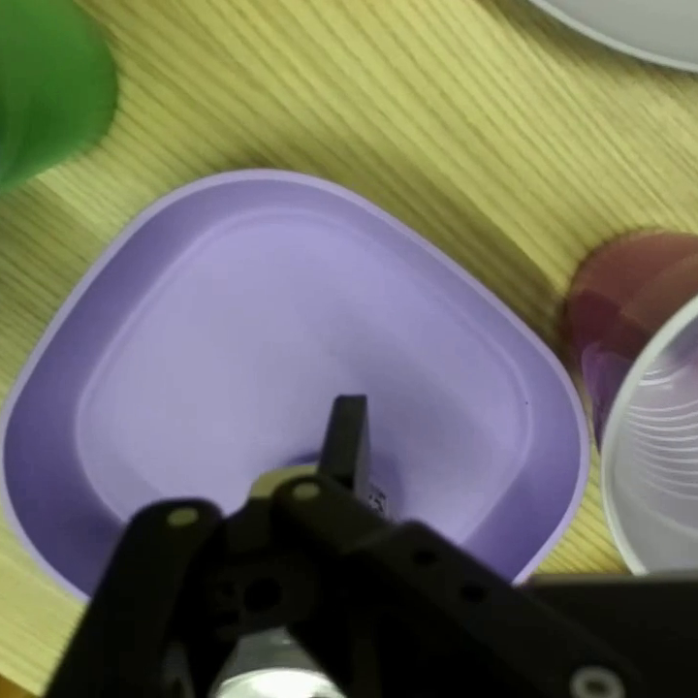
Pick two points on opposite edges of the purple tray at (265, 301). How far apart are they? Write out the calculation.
Real size ~ 18.1 cm
Opposite edges: (14, 387), (563, 368)
Size in the image = sqrt((563 - 14)**2 + (387 - 368)**2) = 549 px
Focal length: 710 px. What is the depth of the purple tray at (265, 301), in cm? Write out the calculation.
Distance = focal length * real size / size in the image = 710 * 18.1 / 549 = 23.4 cm
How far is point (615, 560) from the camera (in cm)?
29.5
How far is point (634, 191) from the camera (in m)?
0.248
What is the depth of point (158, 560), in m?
0.096
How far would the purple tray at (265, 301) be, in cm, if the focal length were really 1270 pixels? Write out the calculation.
Distance = focal length * real size / size in the image = 1270 * 18.1 / 549 = 41.9 cm
